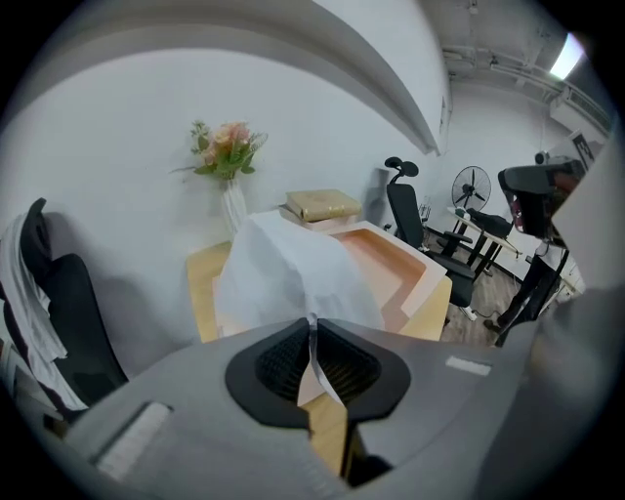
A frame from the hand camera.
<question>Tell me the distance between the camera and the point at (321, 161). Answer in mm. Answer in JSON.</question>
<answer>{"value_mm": 585}</answer>
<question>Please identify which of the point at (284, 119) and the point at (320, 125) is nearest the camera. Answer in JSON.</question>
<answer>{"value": "point at (284, 119)"}</answer>
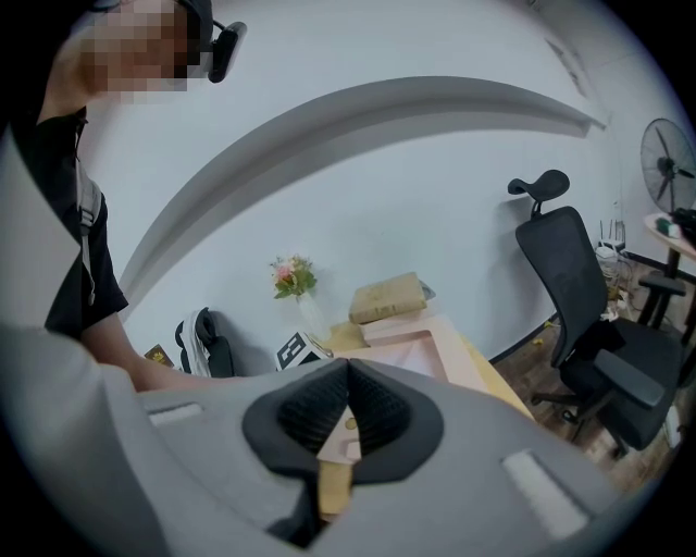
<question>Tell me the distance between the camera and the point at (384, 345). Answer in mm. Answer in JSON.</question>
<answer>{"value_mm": 472}</answer>
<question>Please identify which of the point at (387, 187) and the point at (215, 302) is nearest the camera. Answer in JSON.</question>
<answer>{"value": "point at (387, 187)"}</answer>
